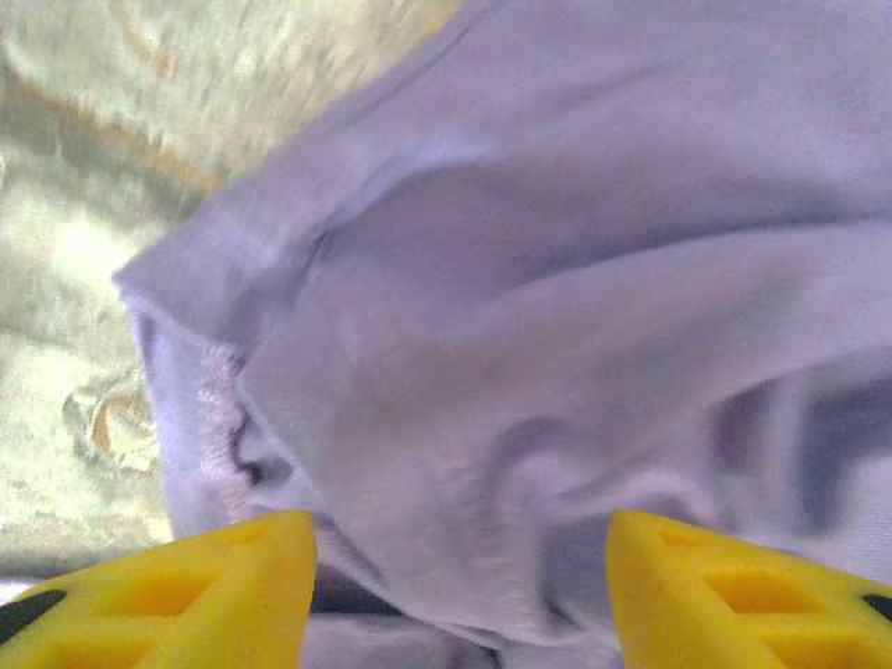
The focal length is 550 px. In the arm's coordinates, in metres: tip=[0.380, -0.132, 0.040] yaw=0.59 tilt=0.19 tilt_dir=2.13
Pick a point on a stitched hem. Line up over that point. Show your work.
Stitched hem: pixel (222, 425)
Going straight down, the gripper lands at: (460, 494)
Offset right in the picture ≈ -0.047 m
Offset up in the picture ≈ 0.013 m
Picture right, in the arm's axes = (cos(yaw), sin(yaw)) = (cos(0.59), sin(0.59)) = (0.831, 0.556)
Picture up, in the arm's axes = (-sin(yaw), cos(yaw)) = (-0.556, 0.831)
Move = offset right * picture right + offset up * picture up = -0.047 * (0.831, 0.556) + 0.013 * (-0.556, 0.831) = (-0.046, -0.015) m
Target = tip + move = (0.380, -0.132) + (-0.046, -0.015) = (0.334, -0.147) m
Distance to move = sqrt((-0.046)^2 + (-0.015)^2) = 0.048 m
Lined up before moving (within 0.02 m)? 0.048 >= 0.02, so no
